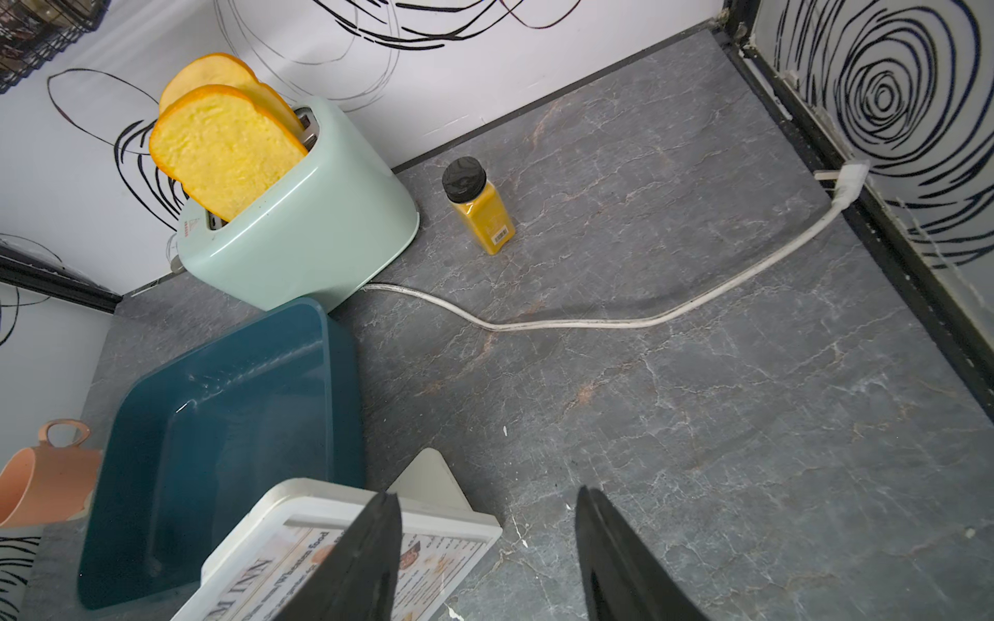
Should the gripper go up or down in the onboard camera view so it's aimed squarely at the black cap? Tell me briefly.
Move up in the image.

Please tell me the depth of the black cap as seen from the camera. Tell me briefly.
Around 0.334 metres.

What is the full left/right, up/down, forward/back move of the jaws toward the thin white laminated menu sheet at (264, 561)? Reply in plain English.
0.114 metres to the left, 0.097 metres down and 0.040 metres forward in the gripper frame.

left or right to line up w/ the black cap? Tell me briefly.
Should be left.

